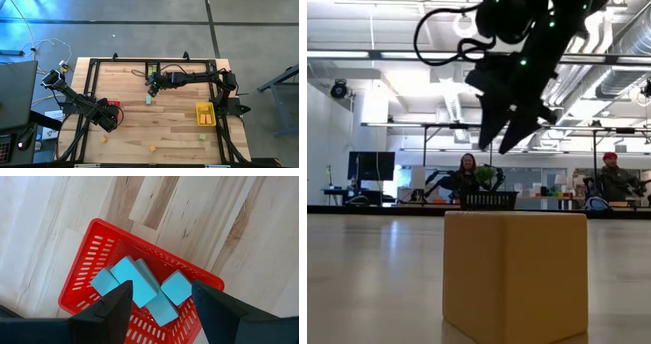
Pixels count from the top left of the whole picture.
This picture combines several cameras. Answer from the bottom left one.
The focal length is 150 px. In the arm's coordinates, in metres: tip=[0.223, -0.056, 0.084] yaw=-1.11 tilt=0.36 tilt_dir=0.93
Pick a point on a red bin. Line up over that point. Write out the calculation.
Red bin: pixel (84, 277)
Going straight down, the gripper lands at: (169, 276)
Error right in the image ≈ -0.107 m
Error up in the image ≈ -0.002 m
Image right, in the arm's axes = (cos(yaw), sin(yaw)) = (cos(-1.11), sin(-1.11)) = (0.445, -0.896)
Image up, in the arm's axes = (-sin(yaw), cos(yaw)) = (0.896, 0.445)
Move = error right * image right + error up * image up = -0.107 * (0.445, -0.896) + (-0.002) * (0.896, 0.445) = (-0.049, 0.095) m
Goal = tip + move = (0.223, -0.056) + (-0.049, 0.095) = (0.174, 0.039) m
Distance to move = sqrt((-0.049)^2 + 0.095^2) = 0.107 m
Lined up before the move (within 0.02 m)? 0.107 >= 0.02, so no
